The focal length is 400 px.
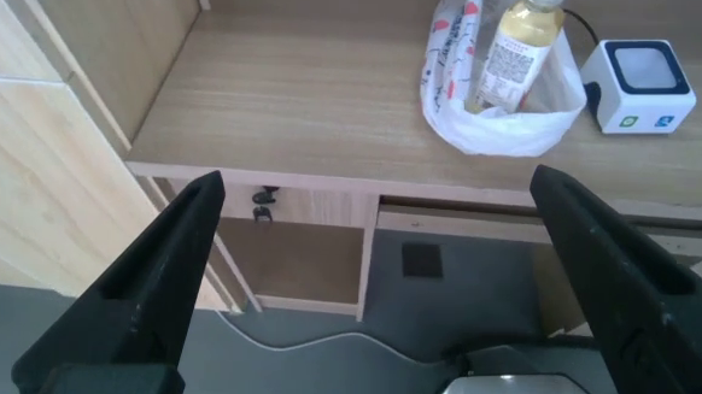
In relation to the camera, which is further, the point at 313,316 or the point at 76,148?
the point at 313,316

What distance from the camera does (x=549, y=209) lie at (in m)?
0.122

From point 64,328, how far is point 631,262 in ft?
0.392

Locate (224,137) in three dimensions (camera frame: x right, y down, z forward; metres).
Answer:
(-0.161, -0.075, 0.504)

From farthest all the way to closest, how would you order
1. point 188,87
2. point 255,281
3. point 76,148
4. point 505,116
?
point 255,281
point 188,87
point 76,148
point 505,116

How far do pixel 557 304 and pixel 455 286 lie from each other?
260 millimetres

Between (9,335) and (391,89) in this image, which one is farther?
(9,335)

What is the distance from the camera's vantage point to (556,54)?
469 mm

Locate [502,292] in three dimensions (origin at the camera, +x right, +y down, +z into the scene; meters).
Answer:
(0.427, 0.272, 1.152)

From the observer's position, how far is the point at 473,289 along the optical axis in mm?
1152

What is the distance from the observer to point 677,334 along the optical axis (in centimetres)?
7.4

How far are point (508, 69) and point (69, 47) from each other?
0.466m

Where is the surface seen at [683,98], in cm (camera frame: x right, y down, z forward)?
(39.9, -11.9, 49.5)

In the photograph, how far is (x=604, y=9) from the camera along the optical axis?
0.703 metres

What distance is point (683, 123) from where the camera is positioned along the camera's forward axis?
55.2 centimetres

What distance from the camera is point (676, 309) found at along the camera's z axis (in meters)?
0.078

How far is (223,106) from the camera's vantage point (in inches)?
21.09

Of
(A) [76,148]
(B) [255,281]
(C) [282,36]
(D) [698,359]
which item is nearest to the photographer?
(D) [698,359]

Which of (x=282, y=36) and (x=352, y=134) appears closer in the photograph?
(x=352, y=134)

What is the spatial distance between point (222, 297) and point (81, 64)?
65.4 centimetres

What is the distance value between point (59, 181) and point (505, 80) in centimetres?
61.1

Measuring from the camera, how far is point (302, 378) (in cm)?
100.8

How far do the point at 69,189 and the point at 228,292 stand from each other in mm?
467
